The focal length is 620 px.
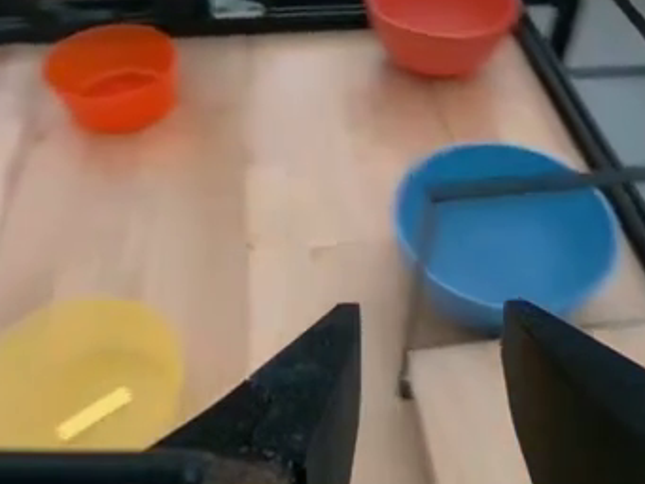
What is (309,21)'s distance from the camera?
651mm

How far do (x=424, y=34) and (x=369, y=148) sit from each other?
0.114 m

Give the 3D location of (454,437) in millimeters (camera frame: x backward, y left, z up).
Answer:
(-333, -73, -107)

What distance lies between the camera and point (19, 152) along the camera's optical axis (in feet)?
1.777

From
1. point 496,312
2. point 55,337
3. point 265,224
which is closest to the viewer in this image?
point 496,312

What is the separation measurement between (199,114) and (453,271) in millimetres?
283

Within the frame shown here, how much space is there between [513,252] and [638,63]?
1911mm

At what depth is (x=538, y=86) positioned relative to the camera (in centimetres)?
59.3

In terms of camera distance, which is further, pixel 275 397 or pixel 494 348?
pixel 494 348

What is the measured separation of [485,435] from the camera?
334 mm

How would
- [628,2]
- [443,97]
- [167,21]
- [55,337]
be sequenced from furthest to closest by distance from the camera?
[628,2] → [167,21] → [443,97] → [55,337]

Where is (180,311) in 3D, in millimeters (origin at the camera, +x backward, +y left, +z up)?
(-437, 98, -48)

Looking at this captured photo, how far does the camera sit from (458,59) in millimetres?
558

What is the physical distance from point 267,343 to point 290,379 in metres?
0.350

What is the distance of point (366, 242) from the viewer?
0.473 meters

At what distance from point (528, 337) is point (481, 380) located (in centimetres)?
28.1

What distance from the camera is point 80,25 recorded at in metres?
0.634

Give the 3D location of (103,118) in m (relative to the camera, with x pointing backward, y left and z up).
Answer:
(-0.539, 0.188, 0.108)

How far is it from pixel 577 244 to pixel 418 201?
11.5cm

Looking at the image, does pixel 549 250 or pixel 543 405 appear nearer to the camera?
pixel 543 405

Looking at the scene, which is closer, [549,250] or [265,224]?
[549,250]

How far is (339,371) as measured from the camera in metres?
0.078

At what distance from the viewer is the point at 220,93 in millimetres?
590
